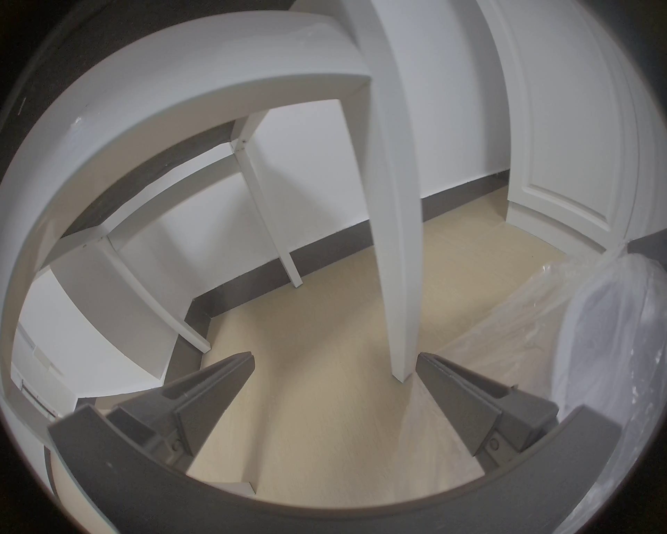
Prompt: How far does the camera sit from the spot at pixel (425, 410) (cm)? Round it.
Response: roughly 21 centimetres

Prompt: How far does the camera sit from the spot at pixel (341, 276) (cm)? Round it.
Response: roughly 51 centimetres

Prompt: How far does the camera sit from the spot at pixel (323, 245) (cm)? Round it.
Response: roughly 53 centimetres

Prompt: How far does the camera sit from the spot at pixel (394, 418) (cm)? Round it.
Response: roughly 21 centimetres

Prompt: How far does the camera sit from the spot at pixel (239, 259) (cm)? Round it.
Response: roughly 47 centimetres

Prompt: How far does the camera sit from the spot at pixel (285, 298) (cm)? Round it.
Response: roughly 50 centimetres

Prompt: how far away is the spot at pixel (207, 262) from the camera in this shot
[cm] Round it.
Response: roughly 44 centimetres

